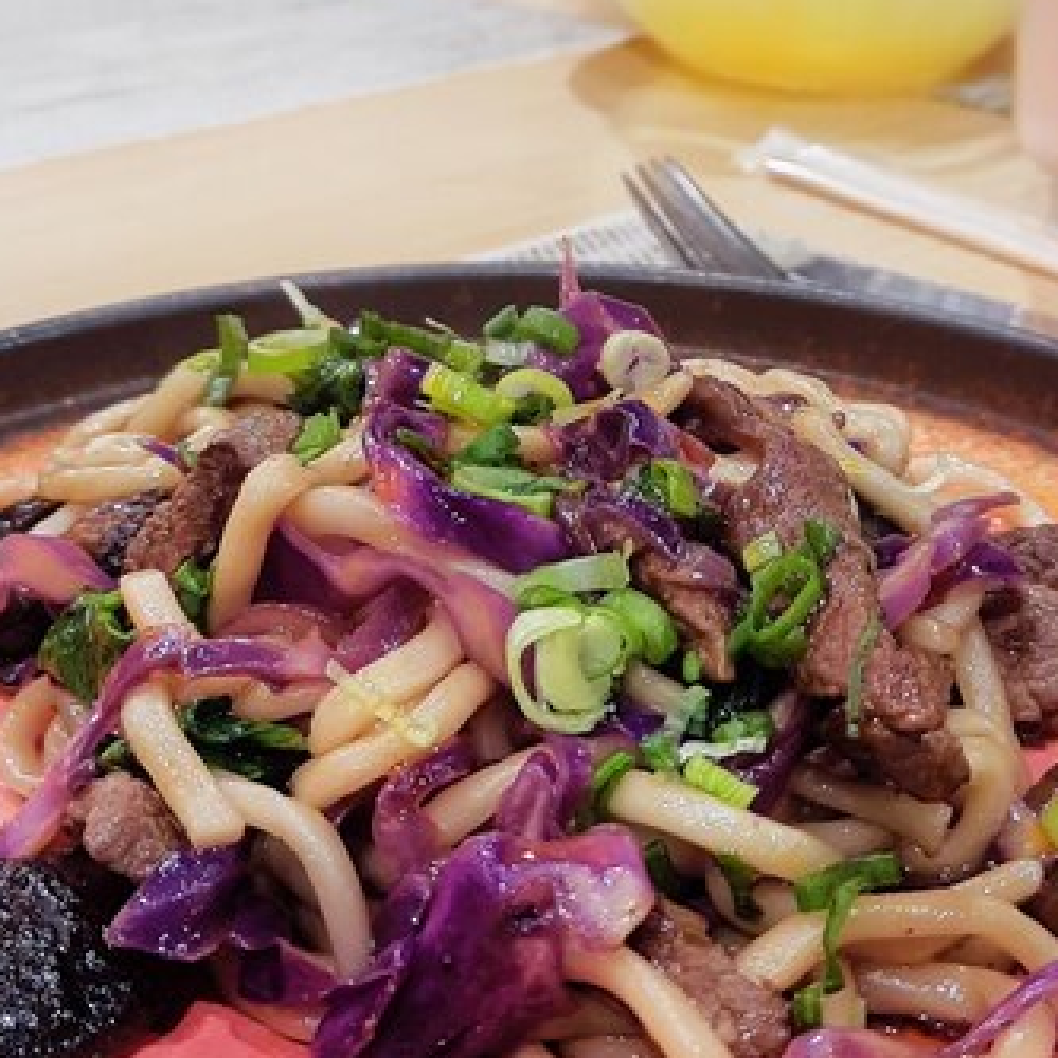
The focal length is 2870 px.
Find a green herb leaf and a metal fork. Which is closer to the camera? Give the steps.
Green herb leaf: pixel (243, 741), depth ≈ 44.0 cm
Metal fork: pixel (697, 223), depth ≈ 62.4 cm
Compare the depths: 44.0 < 62.4
Answer: green herb leaf
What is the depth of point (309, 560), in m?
0.46
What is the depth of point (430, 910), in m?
0.41
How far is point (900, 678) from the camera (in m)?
0.42
